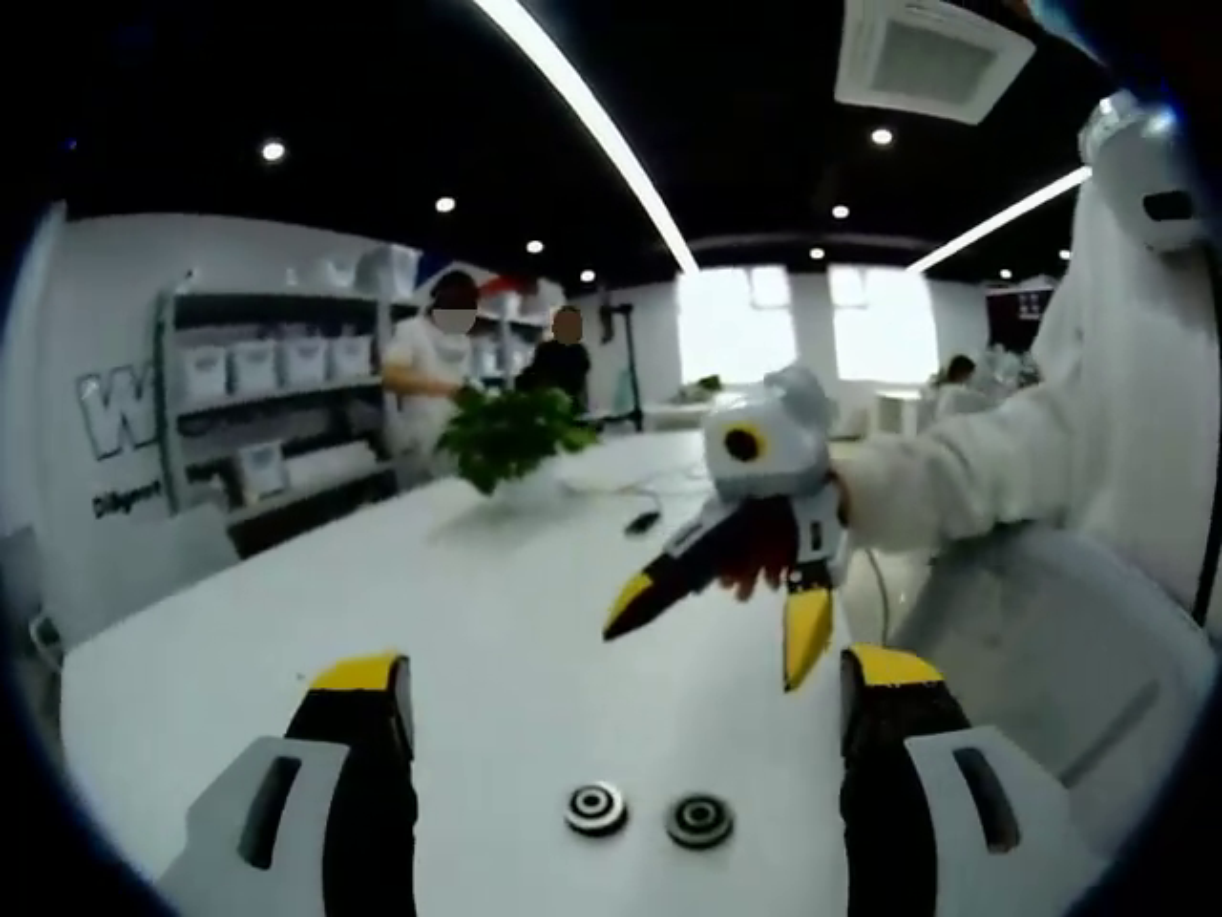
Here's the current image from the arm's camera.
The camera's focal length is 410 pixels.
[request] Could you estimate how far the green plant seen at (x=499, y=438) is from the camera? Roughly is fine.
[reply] 82 centimeters
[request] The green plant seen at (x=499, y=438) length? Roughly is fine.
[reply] 29 centimeters
